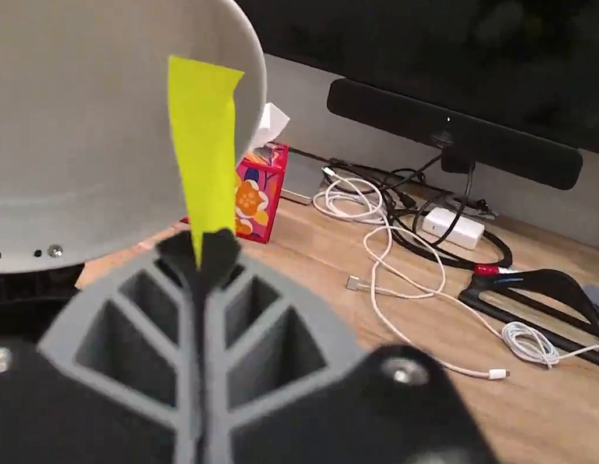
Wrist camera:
How much distance lies between the surface at (380, 332) and the surface at (551, 130), point to point? (in centimeters)
52.7 cm
How much distance lies between the surface at (394, 226) and the surface at (41, 243), point to point? (in centimeters)
83.5 cm
How much distance lies between the surface at (379, 190) and the surface at (363, 24), point to point? (in centimeters)
32.2 cm
Checking: how far is the surface at (380, 332) from my camera right now? (in centimeters)
74.5 cm
Checking: how far is the surface at (41, 243) from my camera right now? (in centimeters)
26.3 cm
How much distance separates the camera from the surface at (363, 24)? (in centimeters)
106.7 cm
What's the depth to the surface at (551, 130)? (in centimeters)
101.8 cm
Can you tell how far the surface at (379, 190) is from the camera? (in centimeters)
112.0 cm
